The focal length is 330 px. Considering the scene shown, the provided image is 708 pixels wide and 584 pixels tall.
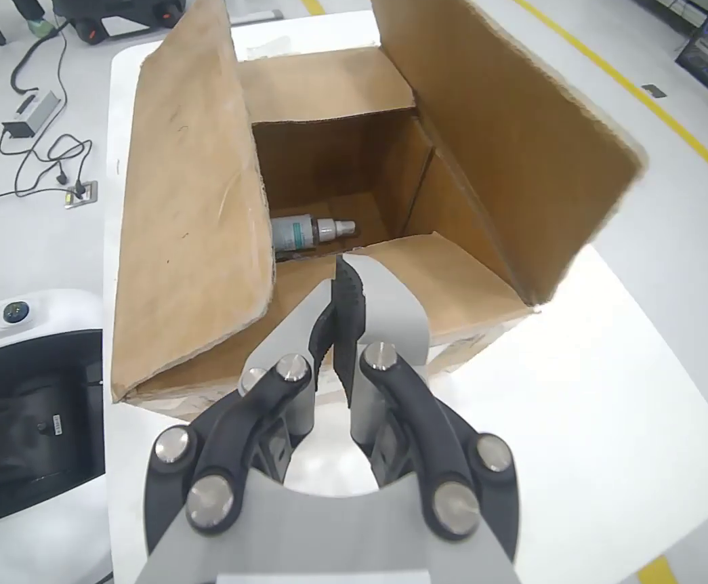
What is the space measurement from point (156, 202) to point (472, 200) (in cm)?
20.3

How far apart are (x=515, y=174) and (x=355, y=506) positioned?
6.68 inches

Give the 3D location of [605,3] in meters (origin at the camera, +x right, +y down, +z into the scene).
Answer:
(1.900, -2.161, 2.259)

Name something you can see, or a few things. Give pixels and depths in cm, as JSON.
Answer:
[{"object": "floor socket", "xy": [76, 195], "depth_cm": 116.4}, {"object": "small bottle", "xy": [307, 232], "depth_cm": 36.2}]

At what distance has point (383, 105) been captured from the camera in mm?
259

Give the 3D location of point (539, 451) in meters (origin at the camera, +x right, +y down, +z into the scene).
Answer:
(0.173, 0.152, 0.309)

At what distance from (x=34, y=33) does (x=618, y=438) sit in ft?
10.572

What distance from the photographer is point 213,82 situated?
0.189m

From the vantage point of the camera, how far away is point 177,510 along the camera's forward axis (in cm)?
6.0

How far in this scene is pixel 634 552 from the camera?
0.896ft

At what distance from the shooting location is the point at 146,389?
151 millimetres

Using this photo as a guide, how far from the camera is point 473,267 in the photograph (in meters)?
0.223

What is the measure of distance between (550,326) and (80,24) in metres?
2.622

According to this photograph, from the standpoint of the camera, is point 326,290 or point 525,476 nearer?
point 326,290

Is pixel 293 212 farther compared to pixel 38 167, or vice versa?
pixel 38 167

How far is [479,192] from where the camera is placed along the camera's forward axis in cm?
21.8

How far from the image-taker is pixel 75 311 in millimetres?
604

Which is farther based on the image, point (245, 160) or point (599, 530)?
point (599, 530)
